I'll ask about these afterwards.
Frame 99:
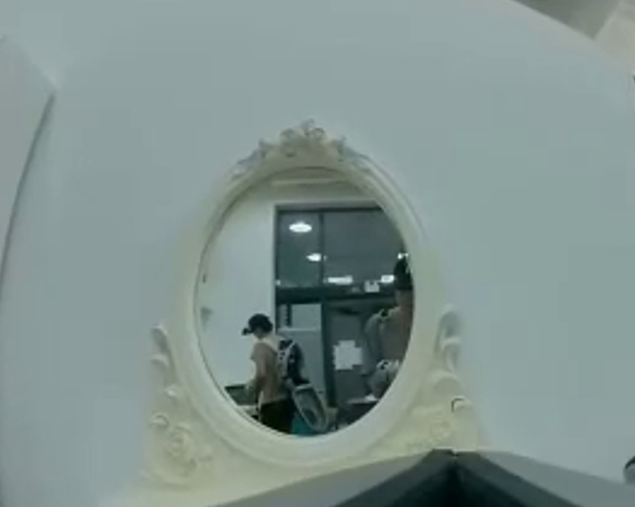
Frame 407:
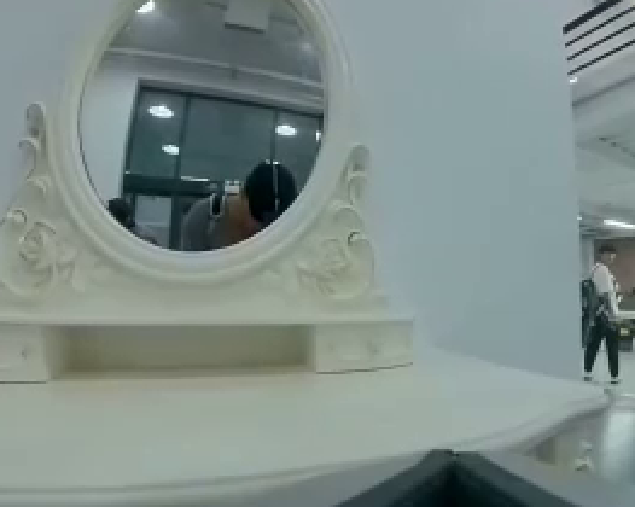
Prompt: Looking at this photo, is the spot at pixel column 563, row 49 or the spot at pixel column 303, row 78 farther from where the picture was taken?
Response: spot at pixel column 563, row 49

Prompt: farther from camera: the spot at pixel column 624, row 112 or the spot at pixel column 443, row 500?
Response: spot at pixel column 624, row 112

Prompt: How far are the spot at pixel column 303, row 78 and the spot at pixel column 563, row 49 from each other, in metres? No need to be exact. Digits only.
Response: 0.94

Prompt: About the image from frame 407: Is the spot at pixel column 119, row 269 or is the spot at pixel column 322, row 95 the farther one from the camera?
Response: spot at pixel column 322, row 95

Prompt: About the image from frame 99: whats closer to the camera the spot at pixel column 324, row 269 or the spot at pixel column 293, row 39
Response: spot at pixel column 324, row 269

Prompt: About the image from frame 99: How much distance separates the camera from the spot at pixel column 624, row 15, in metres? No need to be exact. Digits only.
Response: 3.08

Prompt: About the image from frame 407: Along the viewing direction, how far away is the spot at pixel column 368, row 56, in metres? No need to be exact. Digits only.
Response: 0.74

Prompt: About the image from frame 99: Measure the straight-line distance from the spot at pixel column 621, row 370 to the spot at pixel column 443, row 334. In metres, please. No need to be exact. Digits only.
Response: 0.42

